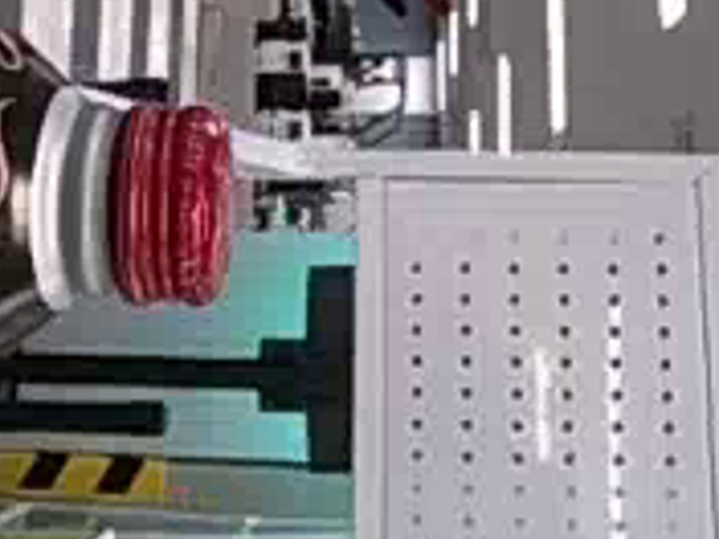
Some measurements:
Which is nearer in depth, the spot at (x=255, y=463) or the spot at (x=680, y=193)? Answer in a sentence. The spot at (x=680, y=193) is nearer.
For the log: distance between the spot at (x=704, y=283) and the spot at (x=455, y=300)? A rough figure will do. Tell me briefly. approx 124 millimeters
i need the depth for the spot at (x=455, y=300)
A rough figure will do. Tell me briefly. Close to 471 millimeters.
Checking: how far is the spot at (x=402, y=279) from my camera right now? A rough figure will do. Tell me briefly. 471 millimeters or so.
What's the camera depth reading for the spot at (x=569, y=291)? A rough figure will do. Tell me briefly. 472 millimeters.
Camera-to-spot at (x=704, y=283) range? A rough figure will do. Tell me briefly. Close to 472 millimeters.
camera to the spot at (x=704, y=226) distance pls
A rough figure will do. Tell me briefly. Approximately 473 millimeters.
